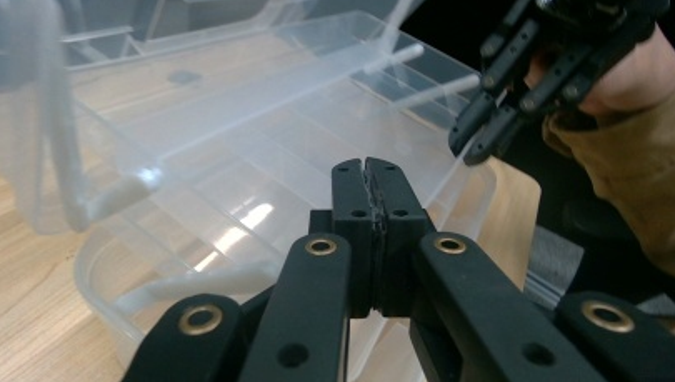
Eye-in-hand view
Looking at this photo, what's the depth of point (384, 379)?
Approximately 28.5 cm.
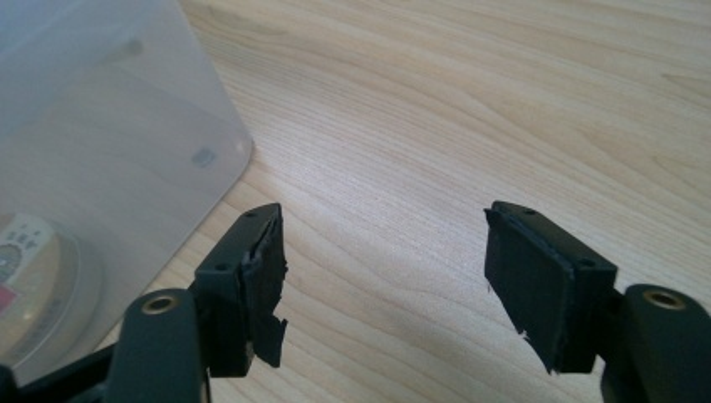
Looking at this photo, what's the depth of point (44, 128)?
Approximately 10.3 cm.
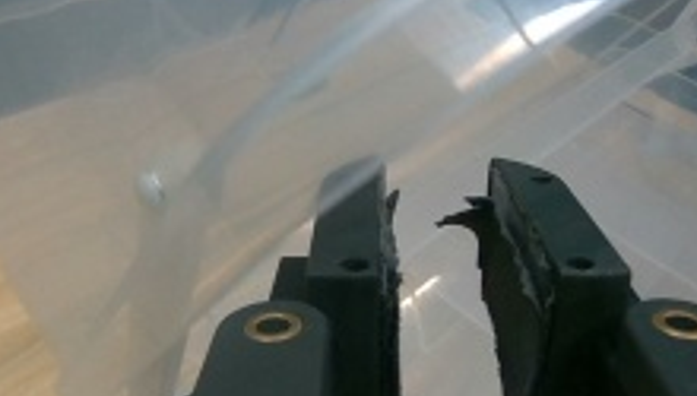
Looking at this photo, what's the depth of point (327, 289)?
Approximately 8.1 cm.
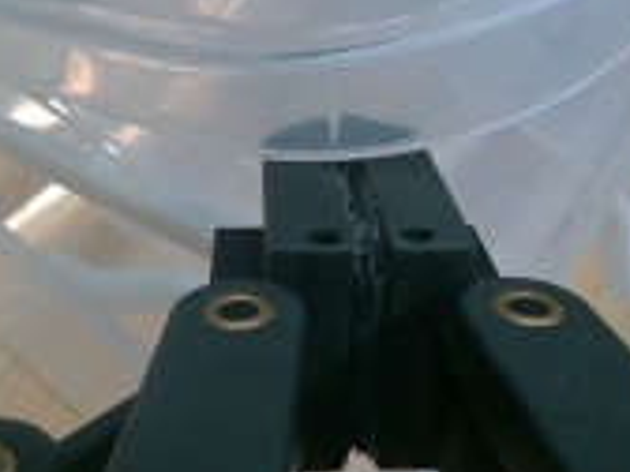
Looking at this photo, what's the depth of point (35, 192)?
Approximately 28.1 cm.
